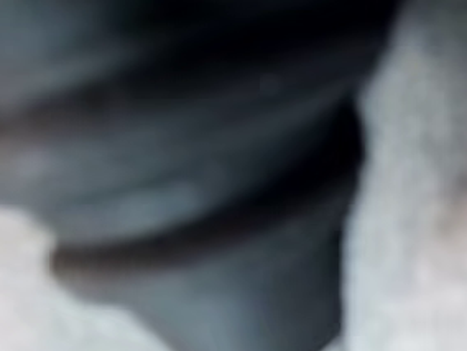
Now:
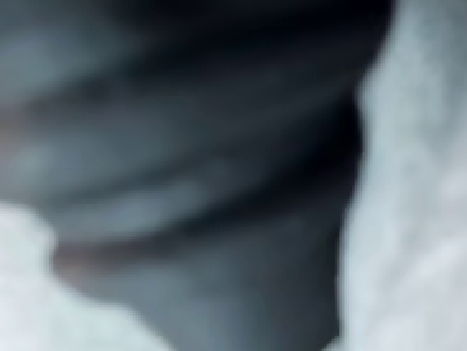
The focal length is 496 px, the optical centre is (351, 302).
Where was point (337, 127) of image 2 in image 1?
on the gripper
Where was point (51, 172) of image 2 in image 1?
on the gripper
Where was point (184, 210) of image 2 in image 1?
on the gripper
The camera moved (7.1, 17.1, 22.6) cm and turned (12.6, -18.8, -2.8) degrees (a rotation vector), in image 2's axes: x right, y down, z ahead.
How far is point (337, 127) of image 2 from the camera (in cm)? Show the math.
Same point in image 1: it moves with the camera, so can't triangulate
Depth: about 5.7 cm
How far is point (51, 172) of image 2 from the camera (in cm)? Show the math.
Same point in image 1: it moves with the camera, so can't triangulate
Depth: about 5.0 cm
